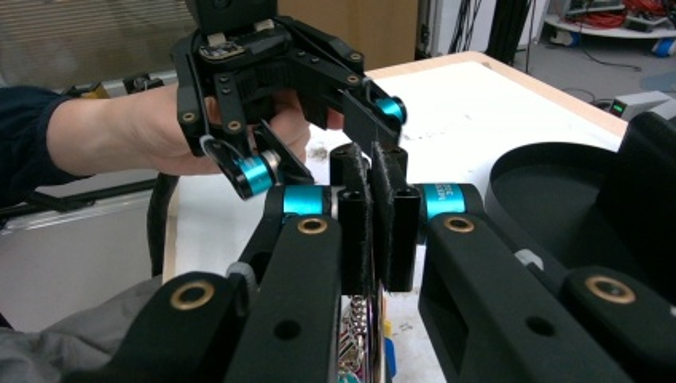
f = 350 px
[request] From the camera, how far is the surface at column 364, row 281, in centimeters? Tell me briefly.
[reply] The distance between the lens and the surface at column 364, row 281 is 8.8 cm.
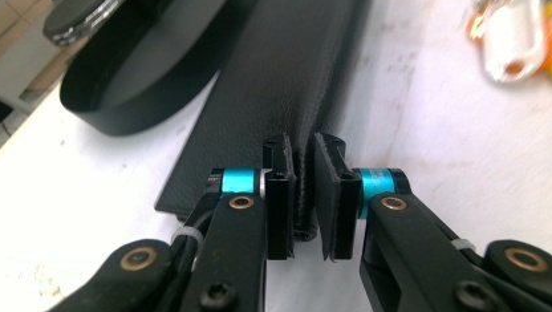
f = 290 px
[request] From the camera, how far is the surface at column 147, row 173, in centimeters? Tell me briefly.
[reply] The distance between the lens and the surface at column 147, row 173 is 19.6 cm.
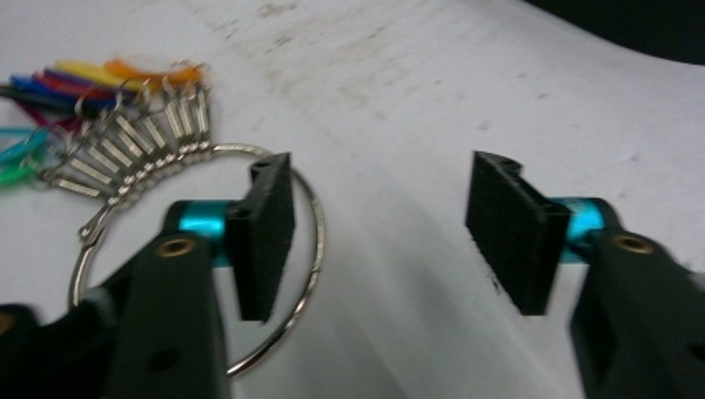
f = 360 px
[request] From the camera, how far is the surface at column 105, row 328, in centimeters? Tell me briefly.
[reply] The distance between the lens and the surface at column 105, row 328 is 6.3 cm.
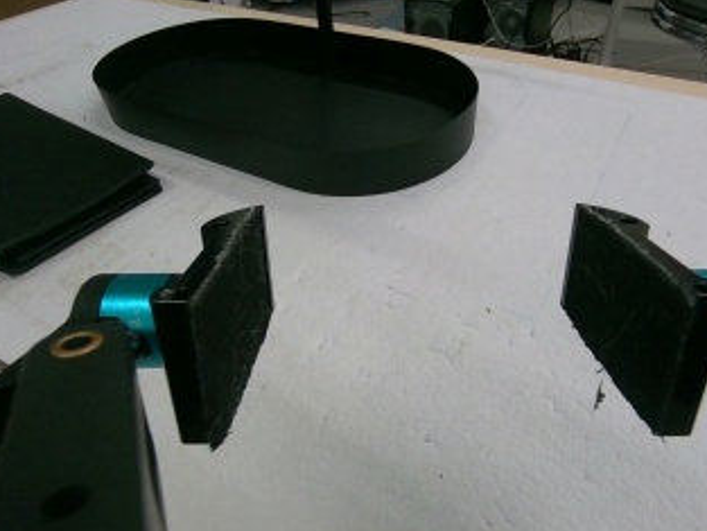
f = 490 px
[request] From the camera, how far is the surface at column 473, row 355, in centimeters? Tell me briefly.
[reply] The distance between the lens and the surface at column 473, row 355 is 19.5 cm.
